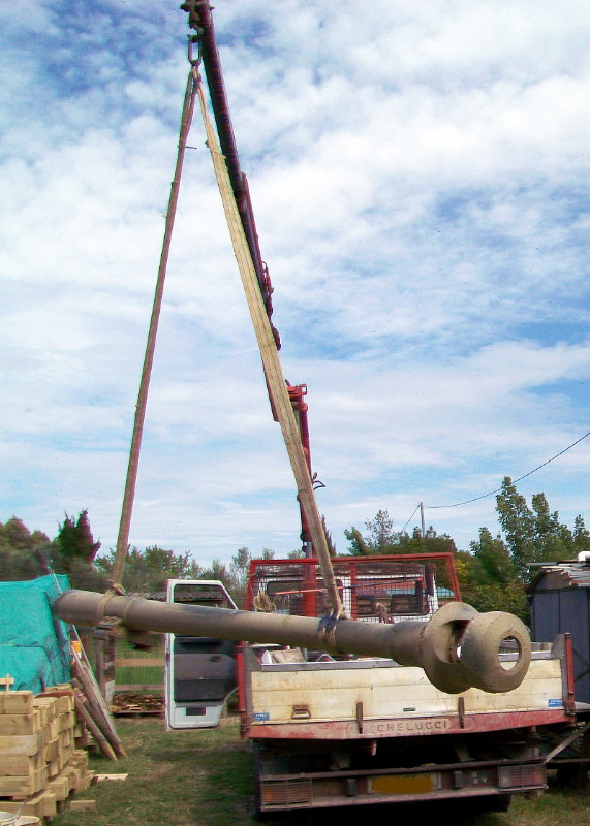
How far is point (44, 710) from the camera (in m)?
7.066
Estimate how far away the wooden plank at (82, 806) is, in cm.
718.8
